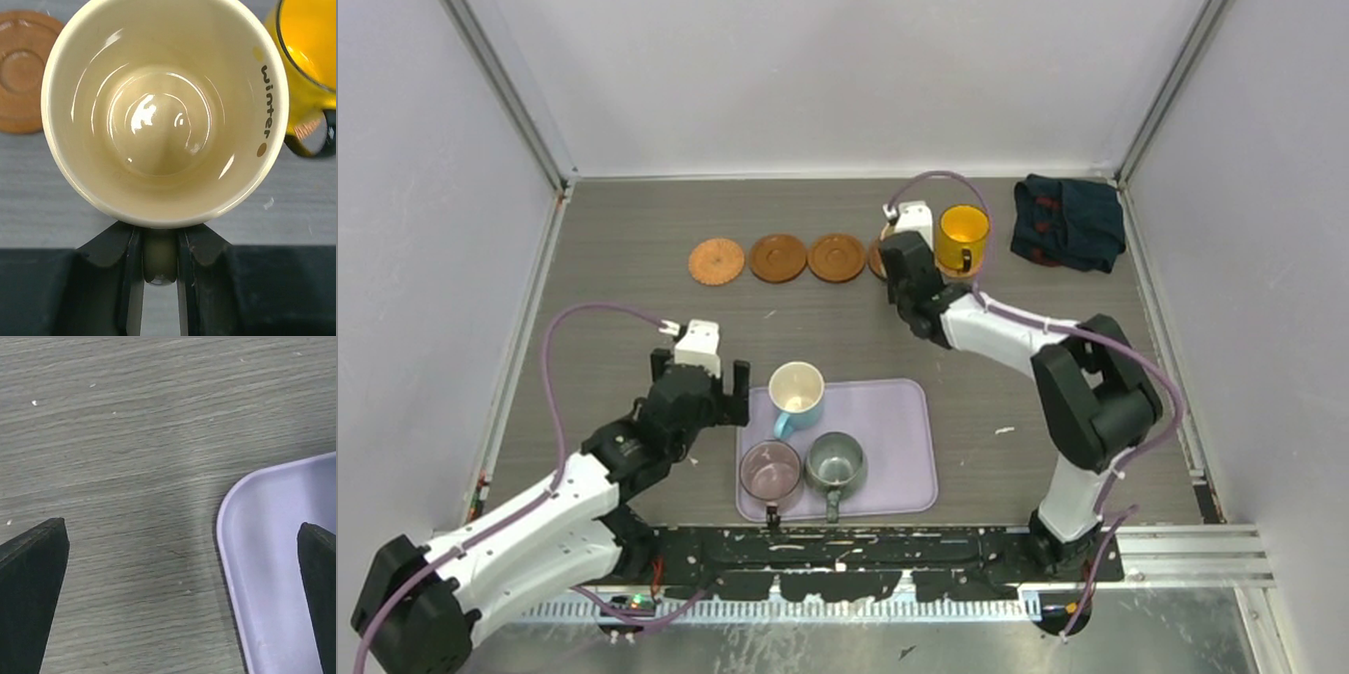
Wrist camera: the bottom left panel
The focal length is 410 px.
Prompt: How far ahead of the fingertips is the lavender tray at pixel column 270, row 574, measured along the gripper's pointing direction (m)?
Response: 0.024 m

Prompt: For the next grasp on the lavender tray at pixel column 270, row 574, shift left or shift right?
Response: right

